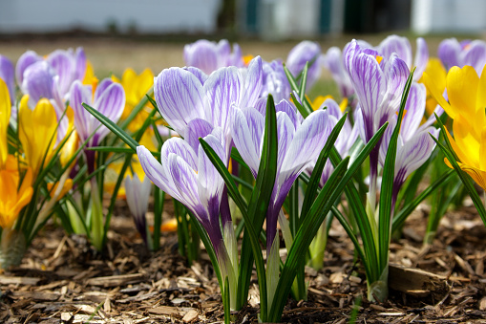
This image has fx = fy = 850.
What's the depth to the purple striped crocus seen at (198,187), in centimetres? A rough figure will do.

42 cm

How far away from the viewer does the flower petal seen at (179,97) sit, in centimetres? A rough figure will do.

43 cm

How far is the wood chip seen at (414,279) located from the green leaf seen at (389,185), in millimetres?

73 mm

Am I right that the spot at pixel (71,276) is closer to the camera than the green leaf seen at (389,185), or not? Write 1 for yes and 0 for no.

0

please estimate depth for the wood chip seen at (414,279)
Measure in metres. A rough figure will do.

0.51 m

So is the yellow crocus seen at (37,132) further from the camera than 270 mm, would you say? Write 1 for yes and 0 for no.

1

